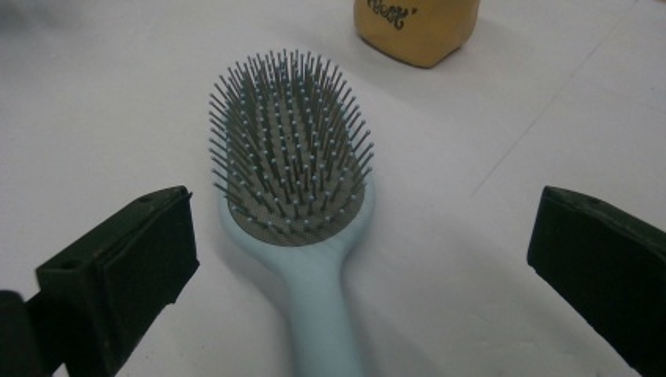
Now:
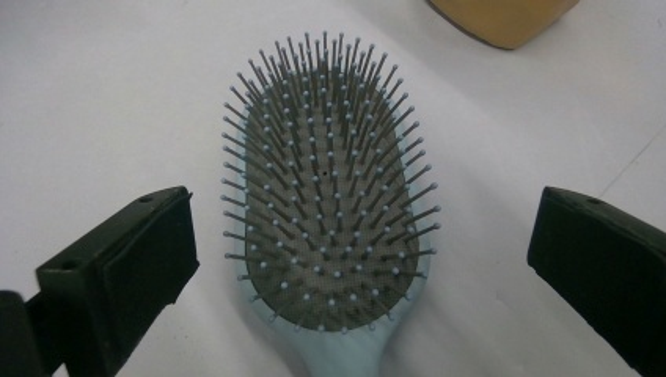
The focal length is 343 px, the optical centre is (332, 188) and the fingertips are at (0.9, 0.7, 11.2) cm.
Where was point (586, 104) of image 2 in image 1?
[487, 100]
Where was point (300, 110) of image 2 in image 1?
[270, 108]
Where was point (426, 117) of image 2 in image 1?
[369, 114]
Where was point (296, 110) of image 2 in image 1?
[266, 108]
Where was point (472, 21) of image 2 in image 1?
[396, 48]
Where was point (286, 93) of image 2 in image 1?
[260, 95]
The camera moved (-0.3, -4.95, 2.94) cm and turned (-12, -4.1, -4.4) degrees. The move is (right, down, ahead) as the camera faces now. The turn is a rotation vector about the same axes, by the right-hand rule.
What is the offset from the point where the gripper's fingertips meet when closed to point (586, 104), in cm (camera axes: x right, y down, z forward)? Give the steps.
Match in image 1: (487, 100)
Lens distortion: small
Corrected for the turn = (487, 100) rotated by (12, 4.1, 4.4) degrees = (542, 28)
Parallax in y = 28 − 104 = -76 px
Pixels from centre = 28 − 188 = -160 px
Depth = (focal length × move down − pixels from centre × move ahead) / parallax = (343 × (-4.95) − (-160) × 2.94) / (-76) = (-1697.85 − (-470.4)) / (-76) = -1227.45 / (-76) = 16.2 cm
Right of the camera ≈ 12.2 cm
Down from the camera ≈ -4.0 cm
From the fingertips = (right, down, depth) − fingertips = (12.2, -4.0, 16.2) − (0.9, 0.7, 11.2) = (11.3, -4.7, 5.0) cm
Between the fingers? no
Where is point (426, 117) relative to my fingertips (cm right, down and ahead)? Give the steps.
Match in image 1: (369, 114)
Lens distortion: small
Corrected for the turn = (369, 114) rotated by (12, 4.1, 4.4) degrees = (407, 37)
Parallax in y = 37 − 117 = -80 px
Pixels from centre = 37 − 188 = -151 px
Depth = (focal length × move down − pixels from centre × move ahead) / parallax = (343 × (-4.95) − (-151) × 2.94) / (-80) = (-1697.85 − (-443.94)) / (-80) = -1253.91 / (-80) = 15.7 cm
Right of the camera = (x − centre x) × depth / focal length = (426 − 332) × 15.7 / 343 = 4.3 cm
Down from the camera = (y − centre y) × depth / focal length = (117 − 188) × 15.7 / 343 = -3.2 cm
From the fingertips = (right, down, depth) − fingertips = (4.3, -3.2, 15.7) − (0.9, 0.7, 11.2) = (3.4, -3.9, 4.5) cm
Between the fingers? no
